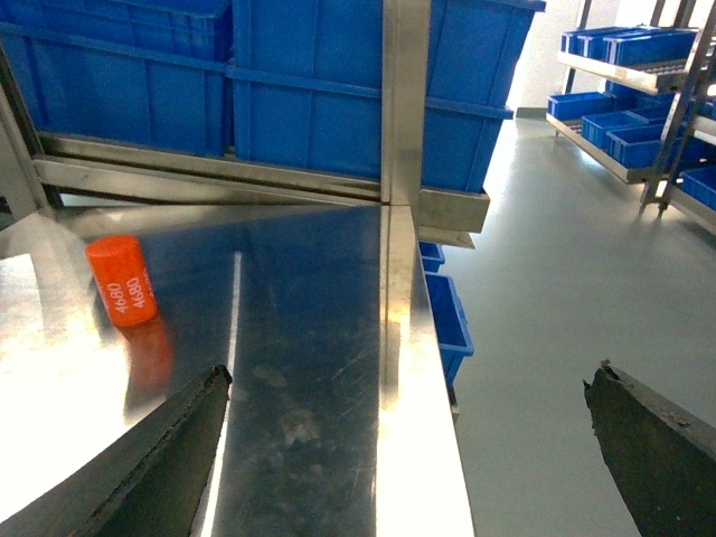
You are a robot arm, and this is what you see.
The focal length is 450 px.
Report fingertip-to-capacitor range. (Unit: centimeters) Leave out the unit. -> 41.6
